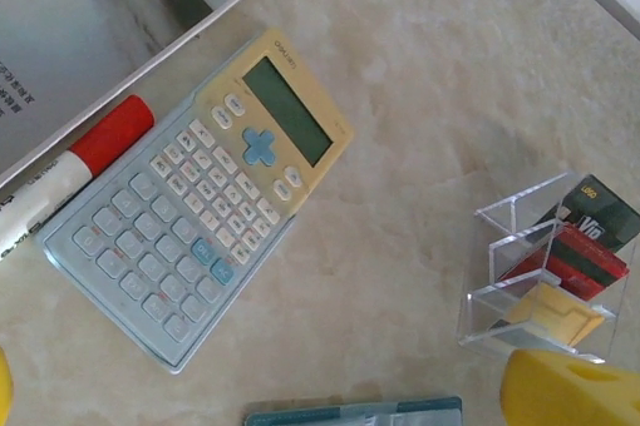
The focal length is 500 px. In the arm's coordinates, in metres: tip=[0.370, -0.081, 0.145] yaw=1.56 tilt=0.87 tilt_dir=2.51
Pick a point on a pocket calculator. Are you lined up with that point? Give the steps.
Pocket calculator: pixel (163, 238)
Going straight down, the gripper lands at: (72, 332)
Offset right in the picture ≈ 0.030 m
Offset up in the picture ≈ 0.038 m
Picture right, in the arm's axes = (cos(yaw), sin(yaw)) = (cos(1.56), sin(1.56)) = (0.011, 1.000)
Picture up, in the arm's axes = (-sin(yaw), cos(yaw)) = (-1.000, 0.011)
Move = offset right · picture right + offset up · picture up = 0.030 · (0.011, 1.000) + 0.038 · (-1.000, 0.011) = (-0.038, 0.030) m
Goal = tip + move = (0.370, -0.081) + (-0.038, 0.030) = (0.332, -0.051) m
Length of the move = √((-0.038)² + 0.030²) = 0.048 m
Lined up (within 0.02 m)? 0.048 ≥ 0.02, so no
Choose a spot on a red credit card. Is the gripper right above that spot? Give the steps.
Red credit card: pixel (587, 268)
Going straight down, the gripper lands at: (72, 332)
Offset right in the picture ≈ 0.317 m
Offset up in the picture ≈ 0.035 m
Picture right, in the arm's axes = (cos(yaw), sin(yaw)) = (cos(1.56), sin(1.56)) = (0.011, 1.000)
Picture up, in the arm's axes = (-sin(yaw), cos(yaw)) = (-1.000, 0.011)
Move = offset right · picture right + offset up · picture up = 0.317 · (0.011, 1.000) + 0.035 · (-1.000, 0.011) = (-0.032, 0.317) m
Goal = tip + move = (0.370, -0.081) + (-0.032, 0.317) = (0.338, 0.236) m
Length of the move = √((-0.032)² + 0.317²) = 0.319 m
Lined up (within 0.02 m)? 0.319 ≥ 0.02, so no
